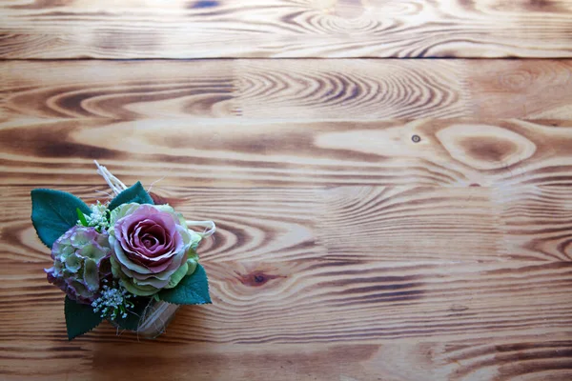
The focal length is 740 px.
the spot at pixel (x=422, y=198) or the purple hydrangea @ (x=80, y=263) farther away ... spot at pixel (x=422, y=198)
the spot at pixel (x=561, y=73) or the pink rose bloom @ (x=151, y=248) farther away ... spot at pixel (x=561, y=73)
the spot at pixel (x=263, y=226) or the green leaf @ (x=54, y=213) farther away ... spot at pixel (x=263, y=226)
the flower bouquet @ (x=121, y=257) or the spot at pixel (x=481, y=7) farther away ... spot at pixel (x=481, y=7)
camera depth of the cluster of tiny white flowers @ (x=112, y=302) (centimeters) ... 52.0
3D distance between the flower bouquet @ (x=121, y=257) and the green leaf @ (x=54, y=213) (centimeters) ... 8.4
